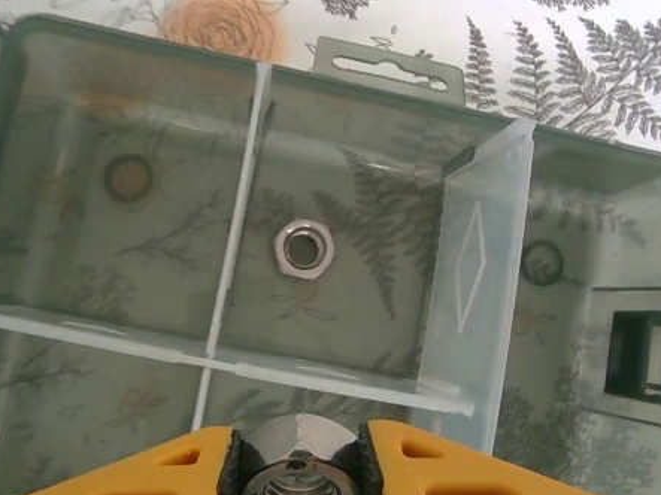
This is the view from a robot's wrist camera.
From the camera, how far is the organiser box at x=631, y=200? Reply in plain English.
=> In this image, the depth of the organiser box at x=631, y=200 is roughly 19 cm.
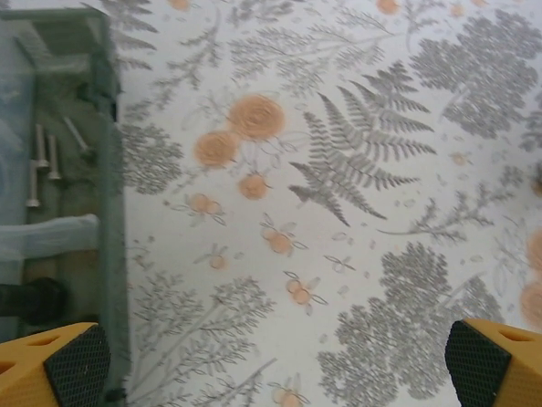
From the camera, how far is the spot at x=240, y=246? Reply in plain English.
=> In this image, the depth of the spot at x=240, y=246 is roughly 24 cm.
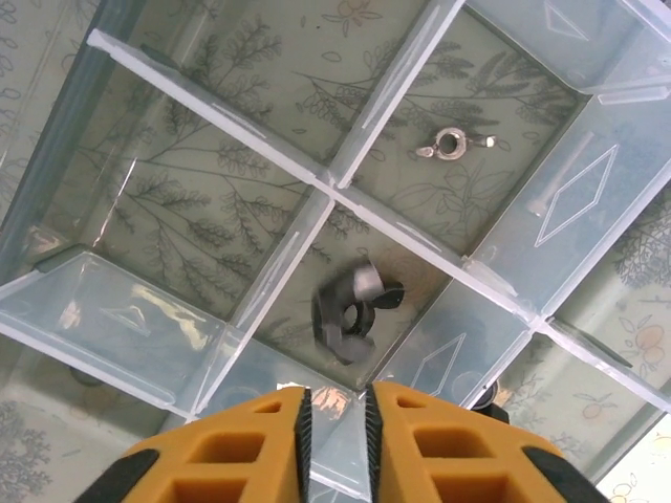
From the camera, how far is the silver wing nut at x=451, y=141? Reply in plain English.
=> In this image, the depth of the silver wing nut at x=451, y=141 is roughly 15 cm.
